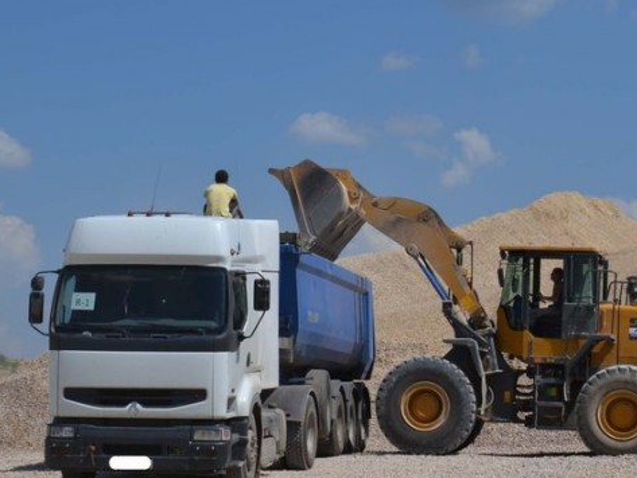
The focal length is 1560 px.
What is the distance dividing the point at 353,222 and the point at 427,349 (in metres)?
11.7

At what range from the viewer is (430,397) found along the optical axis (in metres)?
23.6

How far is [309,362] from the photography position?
71.1ft

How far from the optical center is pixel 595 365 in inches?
936

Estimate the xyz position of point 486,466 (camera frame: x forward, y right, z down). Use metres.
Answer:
(21.62, 2.33, 3.16)

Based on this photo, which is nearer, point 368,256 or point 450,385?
point 450,385

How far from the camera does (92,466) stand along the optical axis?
17597mm

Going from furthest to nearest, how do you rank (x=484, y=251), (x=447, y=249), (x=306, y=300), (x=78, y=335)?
(x=484, y=251) → (x=447, y=249) → (x=306, y=300) → (x=78, y=335)

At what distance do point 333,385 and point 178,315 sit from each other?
246 inches

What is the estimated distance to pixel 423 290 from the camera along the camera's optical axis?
5882 cm

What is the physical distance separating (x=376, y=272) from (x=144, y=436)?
44532mm

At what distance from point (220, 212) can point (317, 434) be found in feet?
13.7

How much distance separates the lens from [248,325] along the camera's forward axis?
17935 mm

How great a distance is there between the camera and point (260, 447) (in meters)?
18.7

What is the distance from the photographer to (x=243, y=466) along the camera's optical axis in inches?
703

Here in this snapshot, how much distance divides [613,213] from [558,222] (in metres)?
5.93

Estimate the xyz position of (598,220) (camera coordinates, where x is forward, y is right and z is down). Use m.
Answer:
(71.77, 12.96, -0.87)

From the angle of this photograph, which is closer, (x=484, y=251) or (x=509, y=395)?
(x=509, y=395)

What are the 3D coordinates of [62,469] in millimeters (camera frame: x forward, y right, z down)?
(17969, -2886, 2606)

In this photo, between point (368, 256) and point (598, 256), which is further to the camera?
point (368, 256)

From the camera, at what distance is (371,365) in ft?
87.7

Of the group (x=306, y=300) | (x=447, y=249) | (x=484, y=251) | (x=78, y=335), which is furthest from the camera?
(x=484, y=251)

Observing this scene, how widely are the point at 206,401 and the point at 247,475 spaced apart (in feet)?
4.42
